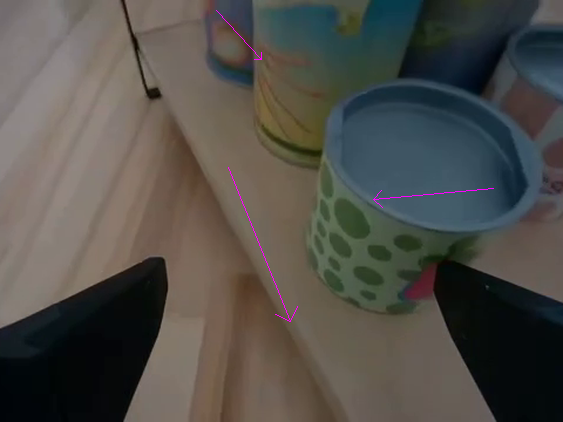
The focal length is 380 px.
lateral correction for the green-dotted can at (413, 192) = right 3.0 centimetres
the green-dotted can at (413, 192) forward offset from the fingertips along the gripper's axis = 0.9 centimetres
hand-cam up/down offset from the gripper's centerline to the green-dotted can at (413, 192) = up 2.4 centimetres
